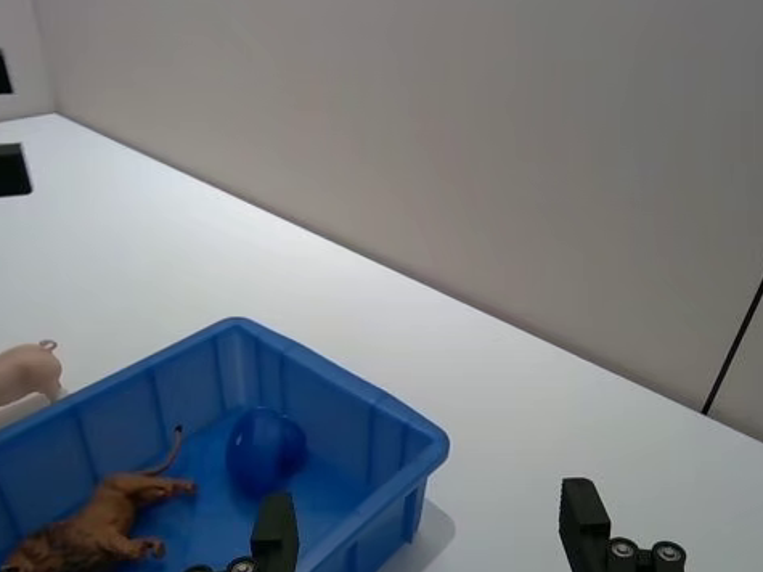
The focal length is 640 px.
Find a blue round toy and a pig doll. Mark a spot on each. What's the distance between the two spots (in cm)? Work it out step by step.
Blue round toy: at (264, 442), depth ≈ 37.7 cm
Pig doll: at (0, 381), depth ≈ 38.6 cm
Difference in the image plane ≈ 16.9 cm
Depth difference = 38.6 - 37.7 = 0.9 cm
Distance = √(difference in the image plane² + depth difference²) = √(16.9² + 0.9²) = 16.9 cm
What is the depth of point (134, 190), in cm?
72.1
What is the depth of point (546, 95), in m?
0.469
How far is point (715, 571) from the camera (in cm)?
36.8
